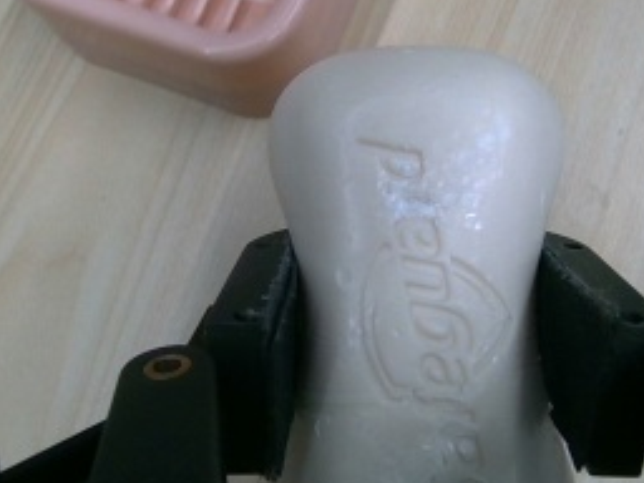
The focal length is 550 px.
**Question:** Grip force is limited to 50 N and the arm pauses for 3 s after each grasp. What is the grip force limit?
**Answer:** The grip force limit is 50 N.

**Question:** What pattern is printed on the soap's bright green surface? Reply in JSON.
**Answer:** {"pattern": null, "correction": "The soap is white, not green, and has raised or engraved lettering rather than a printed pattern."}

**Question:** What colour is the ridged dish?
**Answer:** Pink

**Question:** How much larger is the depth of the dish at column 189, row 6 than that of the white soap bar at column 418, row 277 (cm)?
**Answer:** 7.3

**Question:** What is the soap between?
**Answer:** The two gripper jaws

